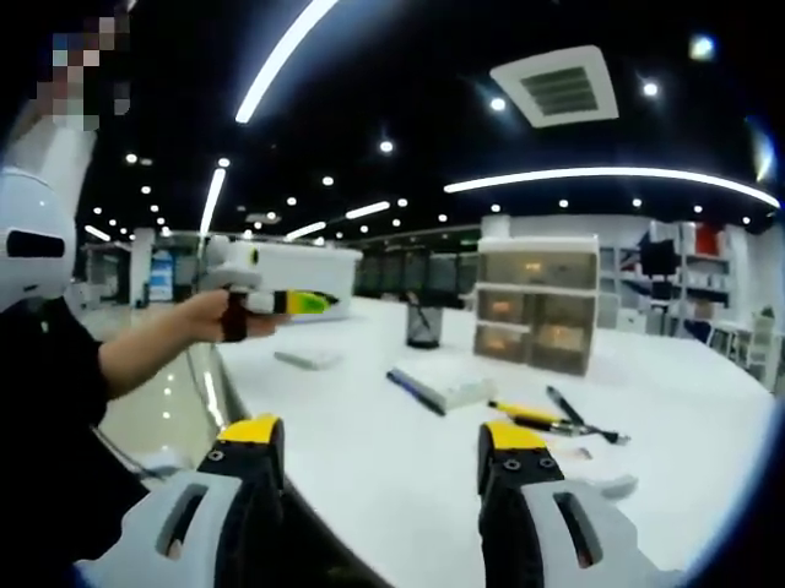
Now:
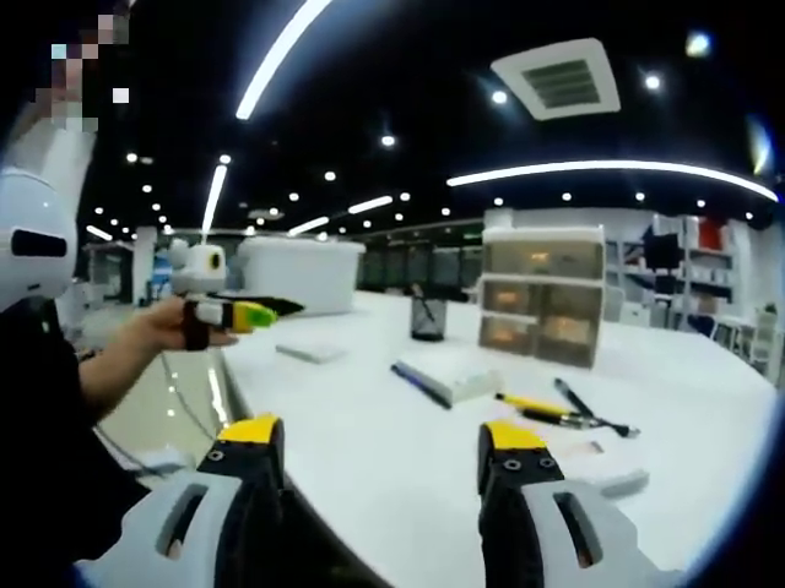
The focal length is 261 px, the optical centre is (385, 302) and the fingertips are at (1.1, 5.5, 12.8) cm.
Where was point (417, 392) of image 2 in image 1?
[411, 399]
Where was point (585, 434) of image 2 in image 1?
[575, 441]
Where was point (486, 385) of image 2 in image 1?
[479, 393]
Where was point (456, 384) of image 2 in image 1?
[450, 391]
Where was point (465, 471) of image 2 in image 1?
[464, 471]
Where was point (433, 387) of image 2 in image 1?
[427, 394]
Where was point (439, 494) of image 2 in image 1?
[437, 496]
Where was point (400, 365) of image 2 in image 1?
[395, 372]
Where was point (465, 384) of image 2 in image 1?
[459, 391]
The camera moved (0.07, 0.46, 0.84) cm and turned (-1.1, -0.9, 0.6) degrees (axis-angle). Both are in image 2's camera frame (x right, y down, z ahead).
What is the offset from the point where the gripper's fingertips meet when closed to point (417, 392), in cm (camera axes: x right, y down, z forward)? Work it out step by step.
Same point in image 1: (411, 399)
Lens distortion: small
Without the rotation = (411, 399) rotated by (1.1, 0.9, -0.6) degrees = (416, 393)
Shift in x = 416 - 417 = -1 px, too small to triangulate
Depth ≈ 29.4 cm
Right of the camera ≈ 3.8 cm
Down from the camera ≈ 10.7 cm
From the fingertips = (right, down, depth) - fingertips = (3.8, 10.7, 29.4) - (1.1, 5.5, 12.8) = (2.7, 5.2, 16.6) cm
Is that point where the fingertips would close? no
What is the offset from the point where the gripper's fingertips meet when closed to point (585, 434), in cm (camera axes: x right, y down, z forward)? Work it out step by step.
Same point in image 1: (575, 441)
Lens distortion: too large to triangulate
Depth ≈ 15.7 cm
Right of the camera ≈ 17.8 cm
Down from the camera ≈ 11.7 cm
From the fingertips = (right, down, depth) - fingertips = (17.8, 11.7, 15.7) - (1.1, 5.5, 12.8) = (16.7, 6.2, 2.9) cm
Is that point where the fingertips would close? no
